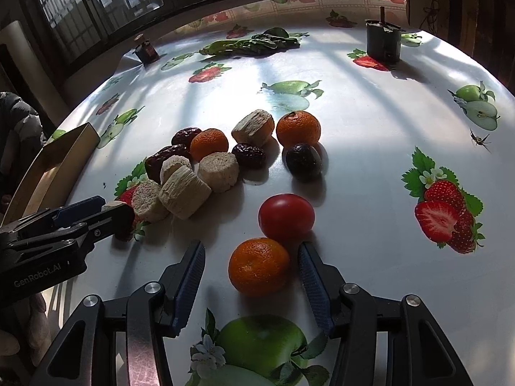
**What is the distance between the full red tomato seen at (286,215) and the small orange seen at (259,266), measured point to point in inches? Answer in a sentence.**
From the full red tomato seen at (286,215) to the small orange seen at (259,266) it is 1.2 inches.

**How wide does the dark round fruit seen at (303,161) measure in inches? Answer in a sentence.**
The real-world width of the dark round fruit seen at (303,161) is close to 0.9 inches.

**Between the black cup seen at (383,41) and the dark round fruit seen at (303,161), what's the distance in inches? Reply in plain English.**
Straight-line distance, the black cup seen at (383,41) to the dark round fruit seen at (303,161): 10.5 inches.

